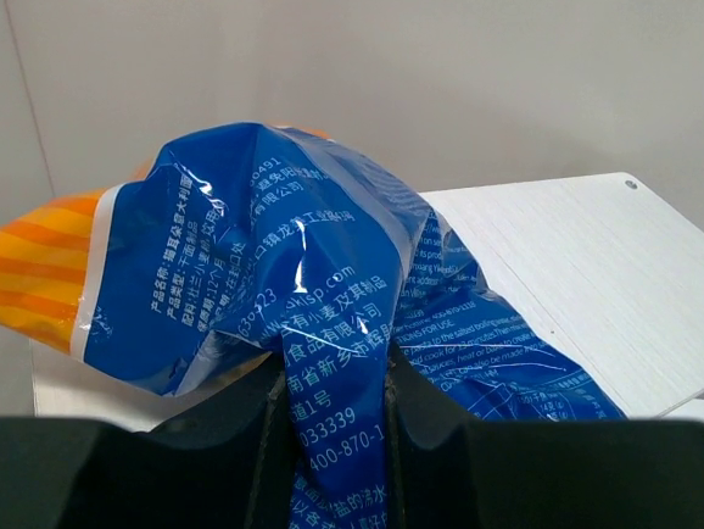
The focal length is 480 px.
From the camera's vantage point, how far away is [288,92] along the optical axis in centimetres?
39.4

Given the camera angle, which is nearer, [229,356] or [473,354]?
[229,356]

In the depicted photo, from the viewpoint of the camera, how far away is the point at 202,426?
72 mm

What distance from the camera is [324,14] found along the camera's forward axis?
1.166 feet

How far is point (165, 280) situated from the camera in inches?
5.65

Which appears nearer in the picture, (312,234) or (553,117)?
(312,234)

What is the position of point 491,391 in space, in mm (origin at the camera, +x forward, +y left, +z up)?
(156, -46, -42)

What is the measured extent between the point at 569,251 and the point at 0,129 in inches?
16.47

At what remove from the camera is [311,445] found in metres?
0.100

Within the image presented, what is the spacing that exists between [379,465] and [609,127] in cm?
47.1

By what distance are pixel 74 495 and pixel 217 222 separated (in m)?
0.109

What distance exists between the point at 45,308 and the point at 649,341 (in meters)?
0.315

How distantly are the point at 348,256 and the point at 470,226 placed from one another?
236 mm

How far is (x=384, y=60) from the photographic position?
15.08 inches

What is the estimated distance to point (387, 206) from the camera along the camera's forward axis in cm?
14.3

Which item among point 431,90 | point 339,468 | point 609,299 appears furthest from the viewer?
point 431,90

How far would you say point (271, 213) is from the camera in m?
0.117

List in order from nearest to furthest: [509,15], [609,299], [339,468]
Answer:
[339,468], [609,299], [509,15]

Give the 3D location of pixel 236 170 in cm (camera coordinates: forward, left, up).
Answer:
(13.7, 3.3, 2.7)

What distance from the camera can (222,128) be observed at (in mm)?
139

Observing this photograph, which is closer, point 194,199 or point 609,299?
point 194,199

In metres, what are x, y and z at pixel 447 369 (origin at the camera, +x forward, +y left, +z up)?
(0.160, -0.032, -0.036)

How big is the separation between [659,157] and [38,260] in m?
0.525
